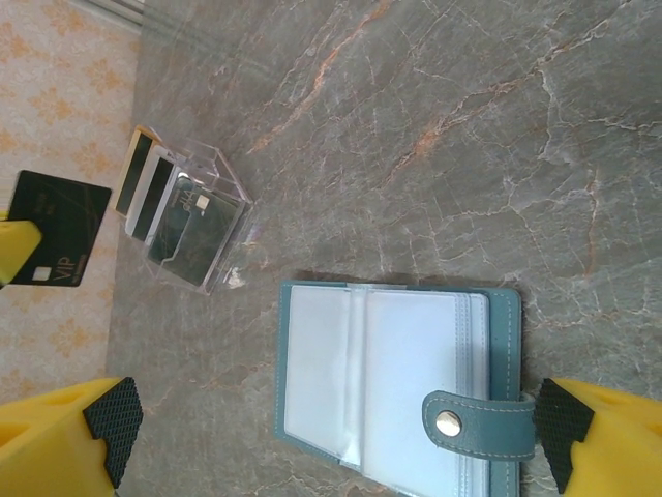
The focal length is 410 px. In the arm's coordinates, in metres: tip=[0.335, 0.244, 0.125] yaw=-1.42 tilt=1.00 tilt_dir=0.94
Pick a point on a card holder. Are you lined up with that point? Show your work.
Card holder: at (393, 383)
Spot straight below the gripper: (532, 364)
Error right in the picture ≈ -0.064 m
Error up in the picture ≈ -0.014 m
Picture right, in the arm's axes = (cos(yaw), sin(yaw)) = (cos(-1.42), sin(-1.42)) = (0.150, -0.989)
Picture up, in the arm's axes = (-sin(yaw), cos(yaw)) = (0.989, 0.150)
Move = error right × picture right + error up × picture up = -0.064 × (0.150, -0.989) + (-0.014) × (0.989, 0.150) = (-0.023, 0.061) m
New position = tip + move = (0.335, 0.244) + (-0.023, 0.061) = (0.312, 0.305) m
Distance to move = √((-0.023)² + 0.061²) = 0.065 m
Lined up (within 0.02 m)? 0.065 ≥ 0.02, so no
